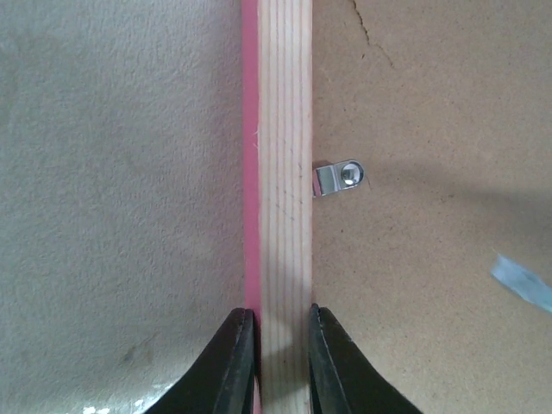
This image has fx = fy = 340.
- viewer distance to point (36, 138) (meters): 0.084
- distance between point (440, 395) and point (127, 323) (meters): 0.107
- point (392, 96) depth value (meters): 0.101
- point (43, 105) observed depth (meters): 0.084
- point (36, 158) z distance from camera (meters): 0.084
- nearer the camera, point (127, 323) or point (440, 395): point (127, 323)
